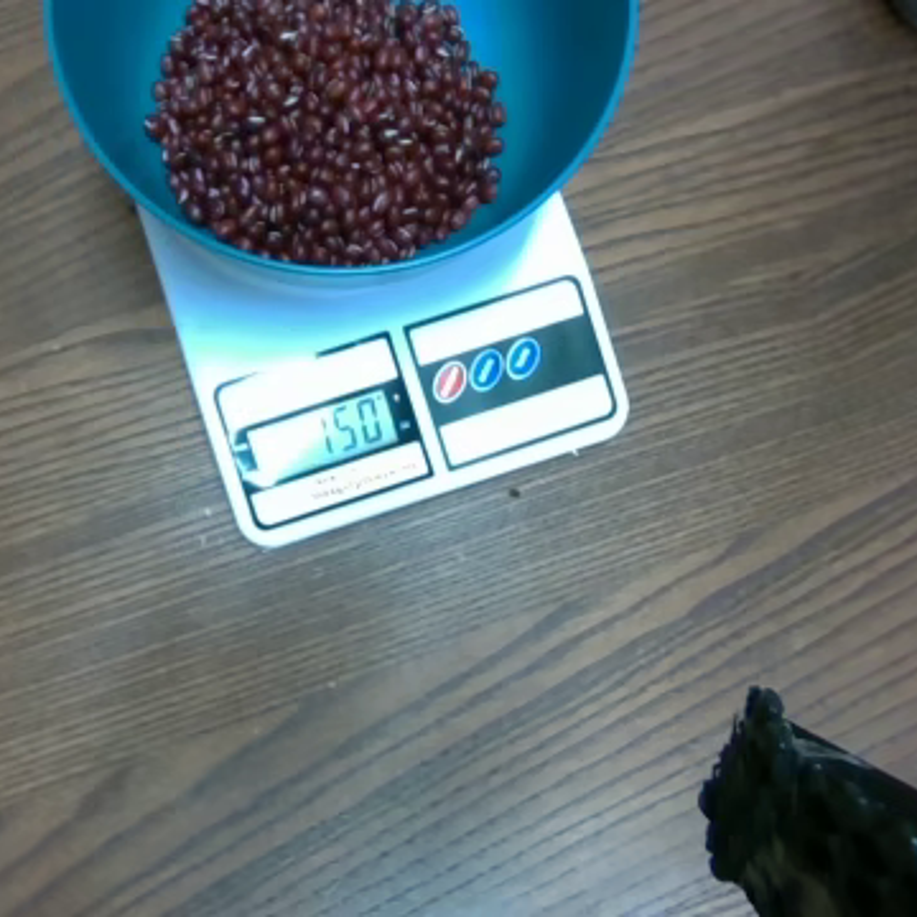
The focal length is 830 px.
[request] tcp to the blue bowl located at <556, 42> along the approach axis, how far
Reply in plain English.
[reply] Looks like 0.234m.
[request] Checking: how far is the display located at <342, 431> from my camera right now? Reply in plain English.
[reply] Maybe 0.303m.
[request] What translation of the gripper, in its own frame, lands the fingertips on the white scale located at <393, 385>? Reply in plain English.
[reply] It's 0.019m to the right, 0.036m down and 0.214m forward in the gripper's frame.
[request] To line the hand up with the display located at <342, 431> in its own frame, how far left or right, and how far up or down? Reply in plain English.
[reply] The in-plane displacement from the gripper axis to the display located at <342, 431> amounts to 0.001m to the right and 0.051m down.
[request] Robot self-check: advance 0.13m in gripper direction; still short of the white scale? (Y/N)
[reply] Y
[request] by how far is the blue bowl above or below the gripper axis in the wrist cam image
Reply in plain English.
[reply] Move 0.077m up.
